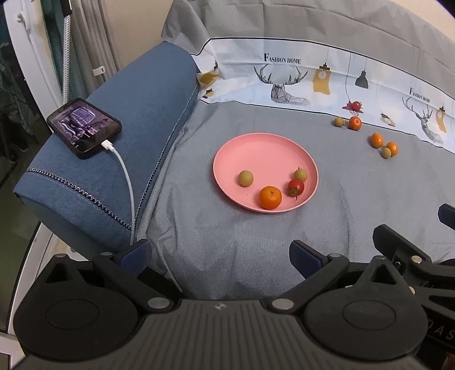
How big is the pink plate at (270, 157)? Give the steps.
Actual span ≈ 20.0 cm
Opposite edges: (213, 173), (318, 173)
Apparent span = 318 − 213 = 105 px
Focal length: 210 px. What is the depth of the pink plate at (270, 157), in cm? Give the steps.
Distance = focal length × actual span ÷ apparent span = 210 × 20.0 ÷ 105 = 40.0 cm
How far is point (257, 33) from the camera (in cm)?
54.0
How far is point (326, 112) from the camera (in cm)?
54.5
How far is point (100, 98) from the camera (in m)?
0.324
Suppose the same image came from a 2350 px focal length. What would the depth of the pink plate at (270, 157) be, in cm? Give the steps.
Distance = focal length × actual span ÷ apparent span = 2350 × 20.0 ÷ 105 = 447.6 cm
